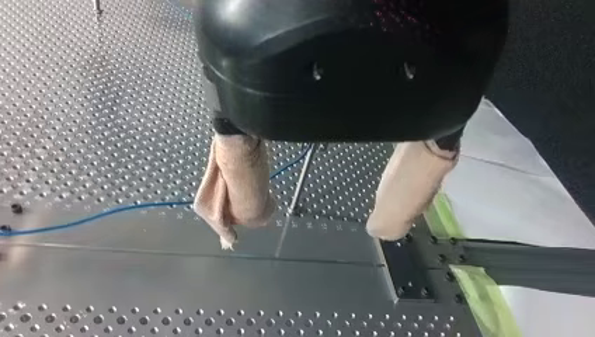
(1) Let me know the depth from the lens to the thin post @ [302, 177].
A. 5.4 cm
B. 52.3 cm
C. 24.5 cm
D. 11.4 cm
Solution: B
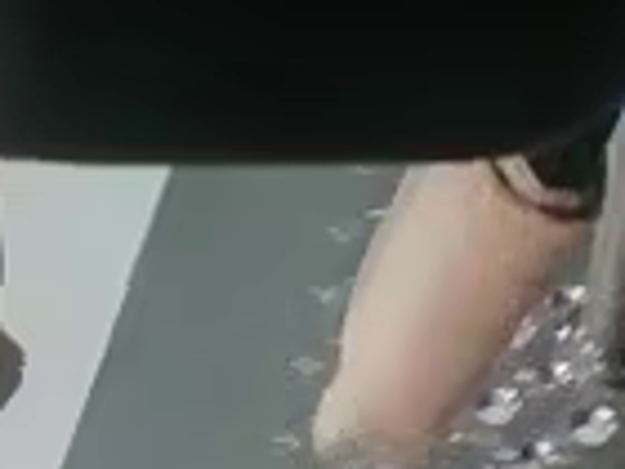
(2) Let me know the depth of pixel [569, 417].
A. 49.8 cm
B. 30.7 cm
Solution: B
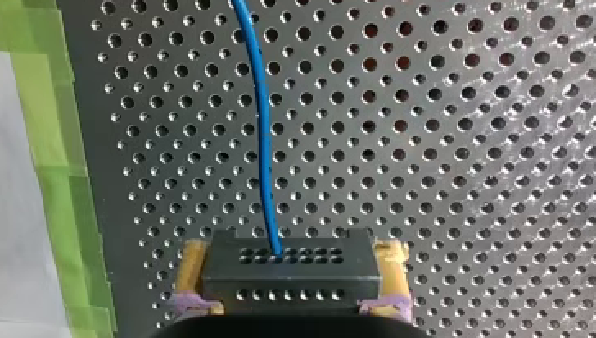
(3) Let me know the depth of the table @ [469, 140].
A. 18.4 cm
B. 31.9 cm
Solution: B
